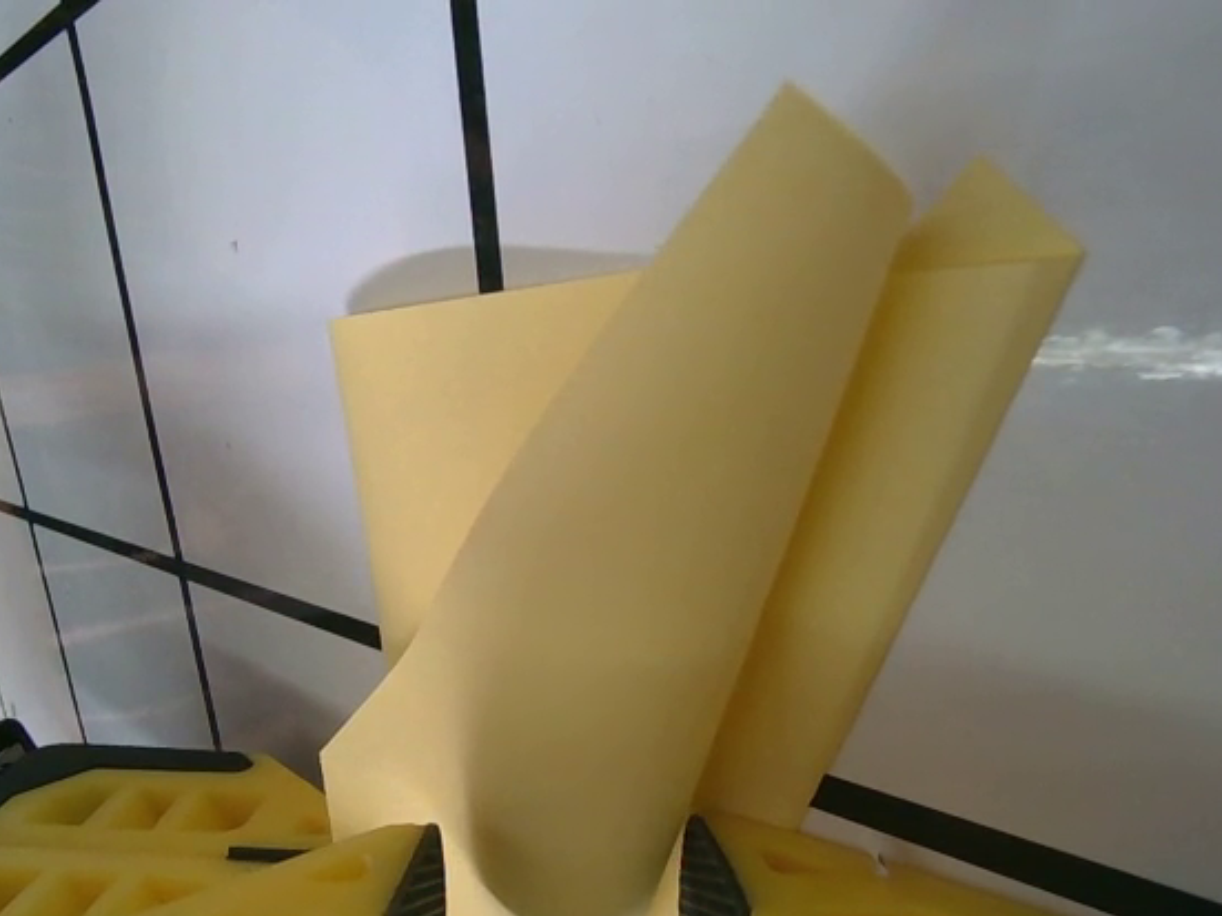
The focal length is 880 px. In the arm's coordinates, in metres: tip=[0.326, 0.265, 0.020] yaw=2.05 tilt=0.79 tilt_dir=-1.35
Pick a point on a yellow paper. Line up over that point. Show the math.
Yellow paper: pixel (544, 715)
Where the gripper would land: (566, 864)
Gap right in the picture ≈ 0.001 m
Gap up in the picture ≈ 0.019 m
Picture right, in the arm's axes = (cos(yaw), sin(yaw)) = (cos(2.05), sin(2.05)) = (-0.461, 0.887)
Picture up, in the arm's axes = (-sin(yaw), cos(yaw)) = (-0.887, -0.461)
Move = gap right × picture right + gap up × picture up = 0.001 × (-0.461, 0.887) + 0.019 × (-0.887, -0.461) = (-0.017, -0.008) m
Goal = tip + move = (0.326, 0.265) + (-0.017, -0.008) = (0.309, 0.257) m
Distance to move = √((-0.017)² + (-0.008)²) = 0.019 m
Already lined up (within 0.02 m)? 0.019 < 0.02, so yes
